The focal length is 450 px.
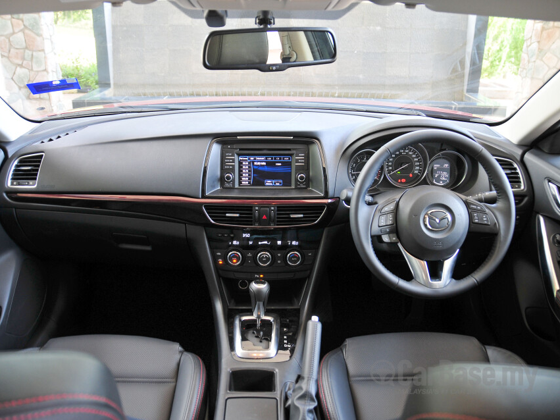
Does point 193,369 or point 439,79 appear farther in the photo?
point 439,79

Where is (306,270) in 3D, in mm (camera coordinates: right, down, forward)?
(138, 317, 2395)

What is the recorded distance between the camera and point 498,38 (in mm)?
3764

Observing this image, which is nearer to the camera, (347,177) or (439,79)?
(347,177)

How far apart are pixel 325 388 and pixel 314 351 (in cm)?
14

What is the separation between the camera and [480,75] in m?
3.98

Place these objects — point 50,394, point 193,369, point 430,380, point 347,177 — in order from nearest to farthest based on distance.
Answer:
point 50,394 < point 430,380 < point 193,369 < point 347,177

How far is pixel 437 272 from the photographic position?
185 centimetres

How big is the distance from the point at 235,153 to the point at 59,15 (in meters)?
2.39

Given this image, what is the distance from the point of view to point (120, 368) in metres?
1.87

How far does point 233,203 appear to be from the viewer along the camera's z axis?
7.19 feet

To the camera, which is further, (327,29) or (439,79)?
(439,79)

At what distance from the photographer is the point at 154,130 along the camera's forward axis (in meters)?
2.32

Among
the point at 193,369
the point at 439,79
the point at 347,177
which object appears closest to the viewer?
the point at 193,369

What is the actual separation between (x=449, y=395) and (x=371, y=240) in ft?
3.53

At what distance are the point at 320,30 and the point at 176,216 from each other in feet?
3.68

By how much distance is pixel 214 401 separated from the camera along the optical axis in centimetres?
209

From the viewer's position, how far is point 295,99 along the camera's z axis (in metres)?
2.68

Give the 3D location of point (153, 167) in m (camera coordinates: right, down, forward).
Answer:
(-0.63, -0.21, 2.24)

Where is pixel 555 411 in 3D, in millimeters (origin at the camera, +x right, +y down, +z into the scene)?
(479, 351, 802)

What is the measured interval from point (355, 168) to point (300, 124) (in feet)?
1.14

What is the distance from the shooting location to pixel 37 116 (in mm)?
2623

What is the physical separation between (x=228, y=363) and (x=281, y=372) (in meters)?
0.25
